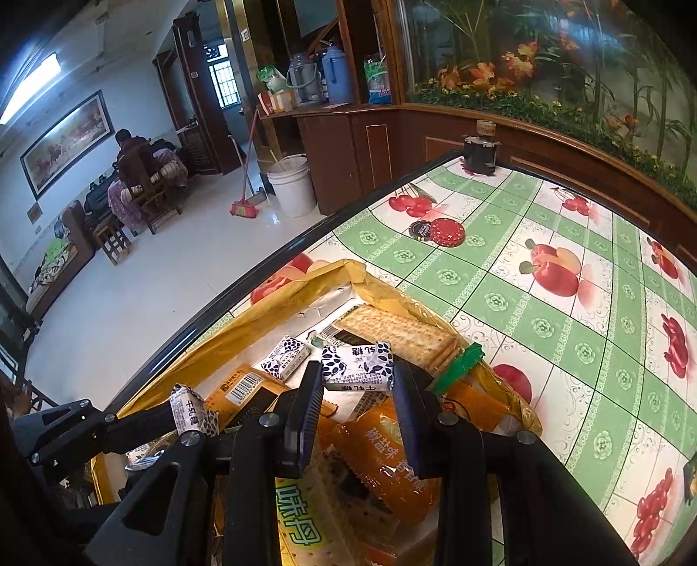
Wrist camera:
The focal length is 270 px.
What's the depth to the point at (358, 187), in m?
The camera is 1.373 meters from the point at (358, 187).
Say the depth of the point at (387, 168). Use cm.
Roughly 128.3 centimeters from the viewpoint.
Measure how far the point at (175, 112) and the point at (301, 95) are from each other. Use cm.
It comes to 360.2 centimeters.
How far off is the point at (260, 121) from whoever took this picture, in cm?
Somewhere near 156.3 centimeters.
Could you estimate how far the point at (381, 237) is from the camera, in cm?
About 29.2 centimeters from the camera.
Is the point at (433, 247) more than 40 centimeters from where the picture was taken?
no
